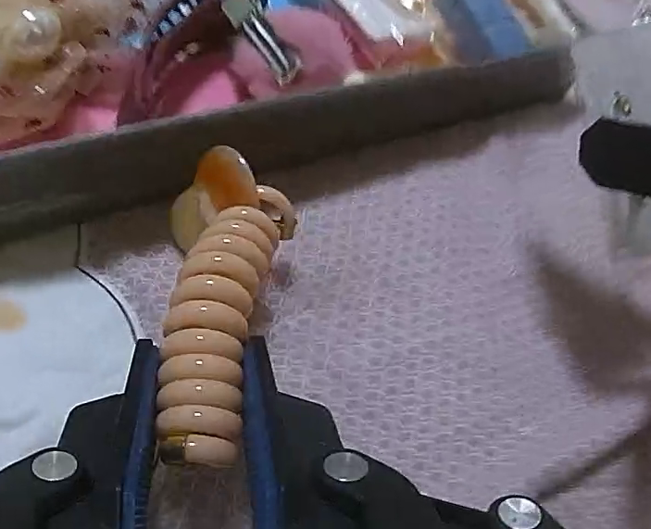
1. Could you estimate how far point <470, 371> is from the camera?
It's roughly 16.1 centimetres from the lens.
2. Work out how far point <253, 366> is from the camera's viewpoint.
11.1 centimetres from the camera.
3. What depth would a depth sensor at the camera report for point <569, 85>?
It's roughly 25.3 centimetres from the lens.
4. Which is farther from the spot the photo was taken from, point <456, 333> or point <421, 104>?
Farther: point <421, 104>
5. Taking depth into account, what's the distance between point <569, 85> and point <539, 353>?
Looks like 14.8 centimetres.
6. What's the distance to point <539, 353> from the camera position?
That's 17.2 centimetres.
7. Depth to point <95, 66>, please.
Approximately 16.8 centimetres.
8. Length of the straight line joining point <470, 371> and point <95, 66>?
Around 15.2 centimetres.
